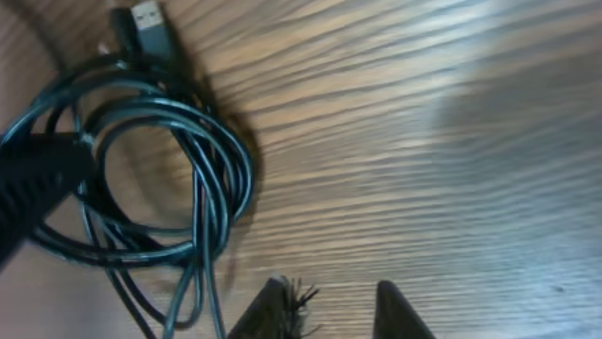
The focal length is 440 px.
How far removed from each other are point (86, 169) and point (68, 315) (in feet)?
0.69

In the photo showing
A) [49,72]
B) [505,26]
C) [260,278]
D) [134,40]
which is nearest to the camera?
[505,26]

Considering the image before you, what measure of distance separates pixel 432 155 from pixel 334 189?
5.1cm

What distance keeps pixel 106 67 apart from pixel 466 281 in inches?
8.04

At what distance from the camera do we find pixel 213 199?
22.9 centimetres

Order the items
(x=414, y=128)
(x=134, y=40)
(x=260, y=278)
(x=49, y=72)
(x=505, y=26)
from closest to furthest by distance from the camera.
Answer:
1. (x=505, y=26)
2. (x=414, y=128)
3. (x=134, y=40)
4. (x=260, y=278)
5. (x=49, y=72)

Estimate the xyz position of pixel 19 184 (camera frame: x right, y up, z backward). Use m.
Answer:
(-0.113, -0.006, -0.189)

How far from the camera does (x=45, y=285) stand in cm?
36.7

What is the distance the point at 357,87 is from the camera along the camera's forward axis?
0.612 feet

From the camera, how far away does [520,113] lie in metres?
0.16

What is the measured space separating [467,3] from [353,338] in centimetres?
17.6

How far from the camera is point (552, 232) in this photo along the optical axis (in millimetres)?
170

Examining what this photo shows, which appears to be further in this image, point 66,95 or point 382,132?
point 66,95

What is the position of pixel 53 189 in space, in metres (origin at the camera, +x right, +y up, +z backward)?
(-0.104, -0.008, -0.198)

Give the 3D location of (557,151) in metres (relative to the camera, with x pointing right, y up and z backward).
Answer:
(0.097, 0.007, -0.158)

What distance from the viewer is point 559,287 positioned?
177mm

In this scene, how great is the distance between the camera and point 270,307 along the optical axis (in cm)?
7.9

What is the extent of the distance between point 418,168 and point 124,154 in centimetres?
17.5

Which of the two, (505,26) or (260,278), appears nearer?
(505,26)

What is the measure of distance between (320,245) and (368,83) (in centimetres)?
8.8

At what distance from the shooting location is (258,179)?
0.23m

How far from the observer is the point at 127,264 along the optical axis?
269mm

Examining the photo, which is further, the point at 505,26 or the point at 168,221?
the point at 168,221
